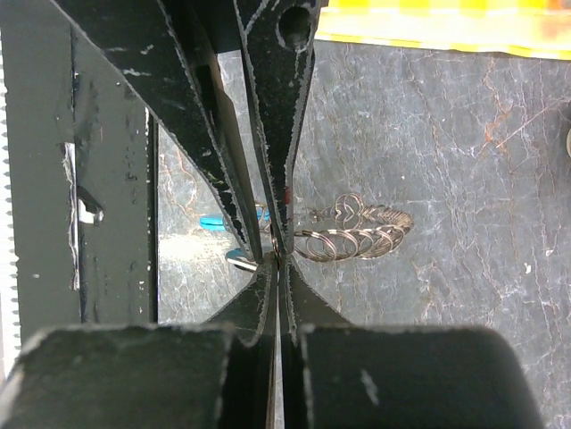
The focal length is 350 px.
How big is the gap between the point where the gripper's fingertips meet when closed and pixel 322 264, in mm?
177

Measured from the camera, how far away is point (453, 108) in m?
0.313

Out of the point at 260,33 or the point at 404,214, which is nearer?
the point at 260,33

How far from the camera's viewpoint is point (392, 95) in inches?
12.11

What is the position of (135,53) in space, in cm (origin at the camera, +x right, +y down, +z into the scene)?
(-3.2, -3.5, 7.5)

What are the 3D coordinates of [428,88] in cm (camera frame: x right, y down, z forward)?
(12.9, -11.3, 30.9)

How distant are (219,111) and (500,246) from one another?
0.325m

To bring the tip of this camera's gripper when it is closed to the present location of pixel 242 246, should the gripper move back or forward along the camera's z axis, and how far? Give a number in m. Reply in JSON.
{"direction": "back", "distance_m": 0.021}

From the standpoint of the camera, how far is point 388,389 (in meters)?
0.031

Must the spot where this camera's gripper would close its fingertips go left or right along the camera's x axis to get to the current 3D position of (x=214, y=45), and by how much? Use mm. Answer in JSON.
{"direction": "left", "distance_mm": 21}

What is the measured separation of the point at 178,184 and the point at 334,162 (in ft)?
0.452

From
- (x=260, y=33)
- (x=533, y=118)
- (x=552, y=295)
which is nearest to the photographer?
(x=260, y=33)

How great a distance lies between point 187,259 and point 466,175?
0.870 ft

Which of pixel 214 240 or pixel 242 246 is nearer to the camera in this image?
pixel 242 246

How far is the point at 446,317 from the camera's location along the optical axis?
0.334m

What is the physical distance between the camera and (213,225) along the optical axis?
30.7 cm

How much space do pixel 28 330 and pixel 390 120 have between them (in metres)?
0.369

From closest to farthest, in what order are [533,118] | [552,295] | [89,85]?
[89,85] → [533,118] → [552,295]

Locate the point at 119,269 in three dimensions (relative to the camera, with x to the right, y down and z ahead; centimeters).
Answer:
(-14.5, 4.8, 30.6)

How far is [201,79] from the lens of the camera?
0.089 m

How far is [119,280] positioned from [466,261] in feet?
1.050

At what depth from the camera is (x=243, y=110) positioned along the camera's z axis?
0.300 metres

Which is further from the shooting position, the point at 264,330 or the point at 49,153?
the point at 49,153

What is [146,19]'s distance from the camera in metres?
0.070

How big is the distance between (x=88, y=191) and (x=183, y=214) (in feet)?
0.267

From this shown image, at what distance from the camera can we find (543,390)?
0.350 m

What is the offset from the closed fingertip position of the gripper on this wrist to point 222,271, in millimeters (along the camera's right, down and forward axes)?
(-53, 29, 165)
